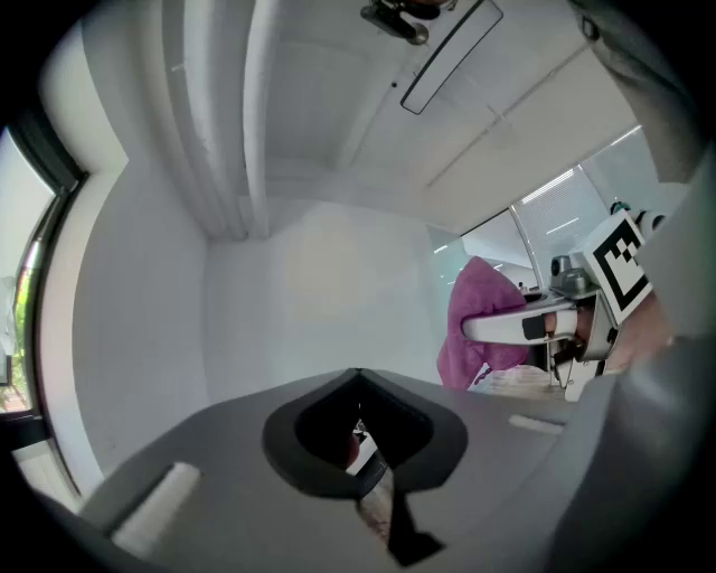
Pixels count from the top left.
Which is farther away in this picture, point 256,189 or point 346,219?
That's point 346,219.

Which has the larger depth value, point 461,168 or point 477,315?
Point 461,168 is deeper.

which one is more distant point 373,343 or point 430,296
I'd go with point 430,296.

Along the viewing direction, how far away is point 387,283, in meters?
The depth is 1.70 m.

Please determine how far apart point 461,168 and point 346,219 are. (Unit: meters)
Somewhere around 2.34 m.

what's the real distance point 477,315 to point 430,296
(Unit: meters)
Straight line: 1.91 m.

